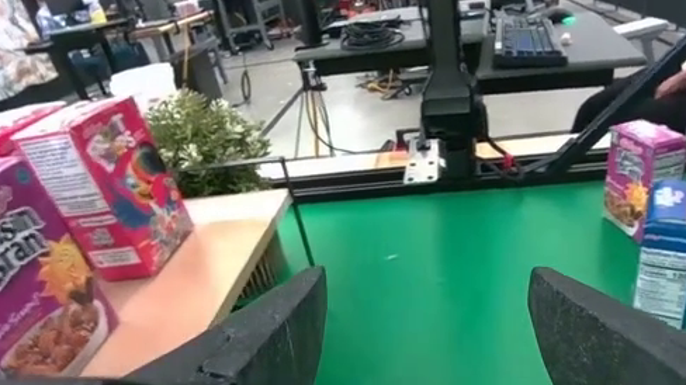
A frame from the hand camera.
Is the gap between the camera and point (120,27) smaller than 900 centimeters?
Yes.

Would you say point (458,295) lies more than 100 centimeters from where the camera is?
No.

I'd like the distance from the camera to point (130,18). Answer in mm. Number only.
3878

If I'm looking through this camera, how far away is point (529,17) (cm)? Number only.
129.4

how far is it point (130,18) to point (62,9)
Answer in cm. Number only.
51.4

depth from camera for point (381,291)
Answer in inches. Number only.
19.8

